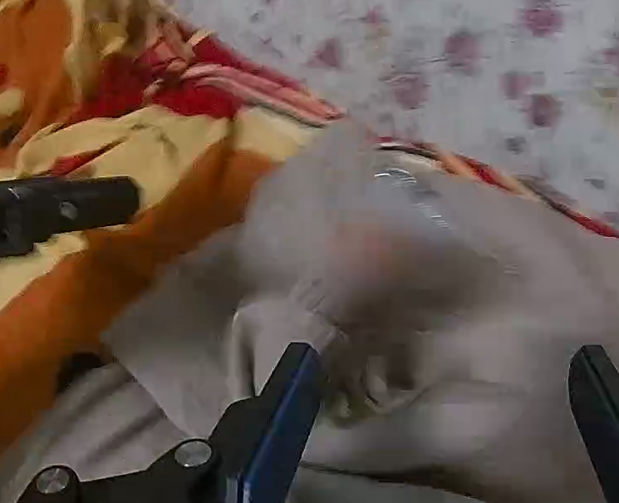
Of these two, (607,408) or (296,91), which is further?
(296,91)

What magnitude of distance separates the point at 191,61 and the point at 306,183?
25.0 centimetres

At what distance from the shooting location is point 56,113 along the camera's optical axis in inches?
17.17

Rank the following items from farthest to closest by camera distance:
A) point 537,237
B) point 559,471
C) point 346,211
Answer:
point 346,211, point 537,237, point 559,471

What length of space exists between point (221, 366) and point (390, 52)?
0.796 feet

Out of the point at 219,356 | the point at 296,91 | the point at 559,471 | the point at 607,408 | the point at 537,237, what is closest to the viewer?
the point at 607,408

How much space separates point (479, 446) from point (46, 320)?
9.90 inches

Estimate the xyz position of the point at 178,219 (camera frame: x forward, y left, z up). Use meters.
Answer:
(0.323, 0.086, 0.019)

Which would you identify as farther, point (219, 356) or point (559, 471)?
point (219, 356)

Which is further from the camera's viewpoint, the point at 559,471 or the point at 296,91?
the point at 296,91

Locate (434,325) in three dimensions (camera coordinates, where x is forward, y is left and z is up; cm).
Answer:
(21.4, -5.3, -3.2)

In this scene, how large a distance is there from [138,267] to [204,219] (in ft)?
0.174

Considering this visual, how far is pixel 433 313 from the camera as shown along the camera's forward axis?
223mm

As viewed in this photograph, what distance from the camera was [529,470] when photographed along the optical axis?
15.7 centimetres

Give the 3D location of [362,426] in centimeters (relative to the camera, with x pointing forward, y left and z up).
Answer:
(18.4, -1.8, -6.6)

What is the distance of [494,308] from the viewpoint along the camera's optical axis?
0.720 feet

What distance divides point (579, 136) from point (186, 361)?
9.56 inches

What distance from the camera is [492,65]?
0.943 feet

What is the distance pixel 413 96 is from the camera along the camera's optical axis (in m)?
0.334

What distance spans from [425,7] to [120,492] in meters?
0.327

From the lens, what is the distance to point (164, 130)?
15.72 inches

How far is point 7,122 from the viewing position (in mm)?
448

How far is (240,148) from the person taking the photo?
15.02 inches
